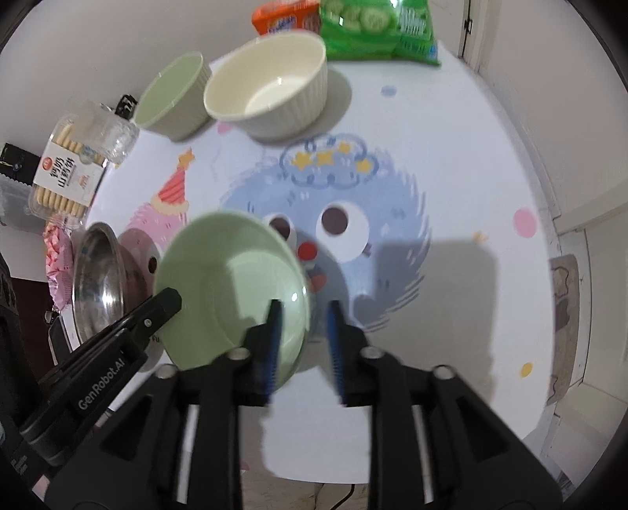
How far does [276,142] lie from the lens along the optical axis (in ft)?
0.68

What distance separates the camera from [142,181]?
0.894ft

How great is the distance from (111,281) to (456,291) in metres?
0.39

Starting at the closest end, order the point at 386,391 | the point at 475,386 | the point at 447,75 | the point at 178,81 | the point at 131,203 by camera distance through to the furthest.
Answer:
the point at 386,391
the point at 475,386
the point at 447,75
the point at 178,81
the point at 131,203

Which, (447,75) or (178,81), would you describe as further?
(178,81)

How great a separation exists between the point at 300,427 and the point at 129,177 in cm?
39.0

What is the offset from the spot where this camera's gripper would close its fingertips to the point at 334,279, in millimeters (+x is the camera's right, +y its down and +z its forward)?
(21, -13, 43)

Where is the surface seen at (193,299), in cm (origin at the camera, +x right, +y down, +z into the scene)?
(-7.8, 3.7, 15.5)

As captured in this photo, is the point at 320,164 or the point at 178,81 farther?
the point at 178,81

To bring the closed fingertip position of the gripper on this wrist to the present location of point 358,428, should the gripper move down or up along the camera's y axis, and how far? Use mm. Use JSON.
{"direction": "down", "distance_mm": 106}

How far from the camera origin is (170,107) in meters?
0.19

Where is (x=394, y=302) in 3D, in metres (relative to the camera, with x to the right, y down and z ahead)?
(0.063, 0.039, 0.157)

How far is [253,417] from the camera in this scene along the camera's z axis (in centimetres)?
17.3

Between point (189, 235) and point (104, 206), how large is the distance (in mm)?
326

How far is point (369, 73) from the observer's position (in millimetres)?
191

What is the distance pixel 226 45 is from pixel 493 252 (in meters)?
1.03

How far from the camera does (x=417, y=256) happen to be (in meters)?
0.16

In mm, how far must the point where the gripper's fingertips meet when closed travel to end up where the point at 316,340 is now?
53

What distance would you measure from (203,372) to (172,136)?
0.28 m

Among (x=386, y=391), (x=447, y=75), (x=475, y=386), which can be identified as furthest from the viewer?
(x=447, y=75)

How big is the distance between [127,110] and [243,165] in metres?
0.99

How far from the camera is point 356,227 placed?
0.17 m

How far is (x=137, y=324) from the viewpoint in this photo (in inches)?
4.16

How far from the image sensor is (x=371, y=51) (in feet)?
0.57

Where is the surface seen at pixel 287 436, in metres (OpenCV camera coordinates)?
(-0.015, 0.165, 0.161)

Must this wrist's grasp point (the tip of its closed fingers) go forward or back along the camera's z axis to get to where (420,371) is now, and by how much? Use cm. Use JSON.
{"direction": "back", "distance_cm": 6.1}
